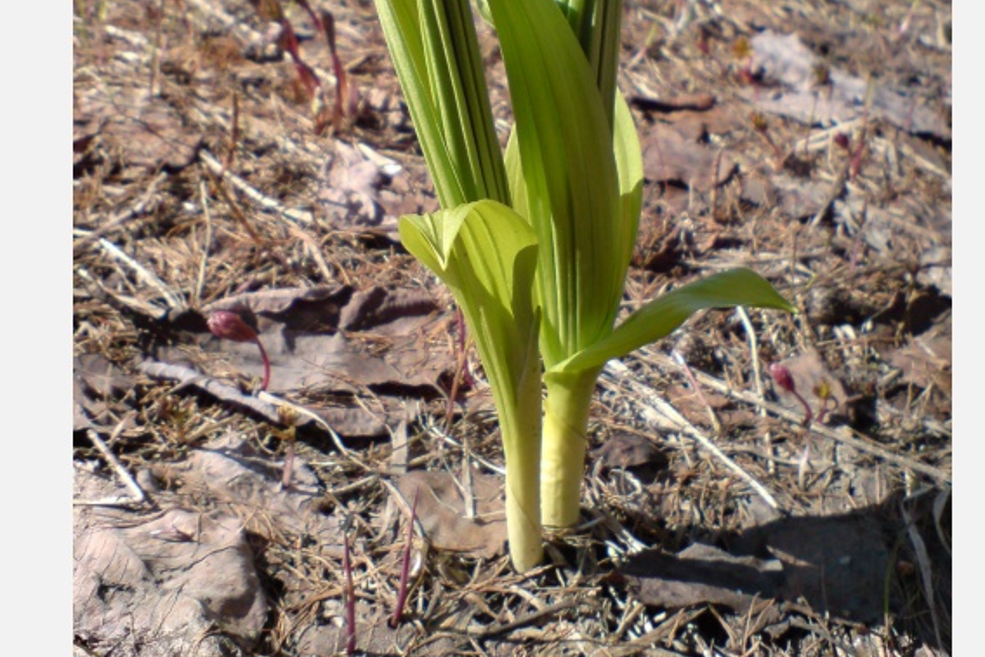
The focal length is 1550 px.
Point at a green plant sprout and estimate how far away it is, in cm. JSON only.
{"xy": [558, 145], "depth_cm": 38.0}
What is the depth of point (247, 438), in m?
0.49
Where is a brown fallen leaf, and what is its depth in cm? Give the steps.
Pixel: (777, 567)
Edge pixels: (624, 577), (892, 560)
Span in pixels = √((892 - 624)² + (577 - 560)²) = 269 px
True span ≈ 7.9 cm
Distance = focal length × true span / span in pixels = 1550 × 7.9 / 269 = 45.5 cm
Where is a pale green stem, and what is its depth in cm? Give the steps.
Pixel: (523, 480)
Edge pixels: (525, 570), (528, 378)
Span in pixels = √((528 - 525)² + (570 - 378)²) = 192 px
True span ≈ 5.4 cm
Distance = focal length × true span / span in pixels = 1550 × 5.4 / 192 = 43.6 cm
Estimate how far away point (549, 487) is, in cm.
44.7
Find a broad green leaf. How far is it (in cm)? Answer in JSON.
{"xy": [551, 141], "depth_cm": 38.0}
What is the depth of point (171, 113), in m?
0.62
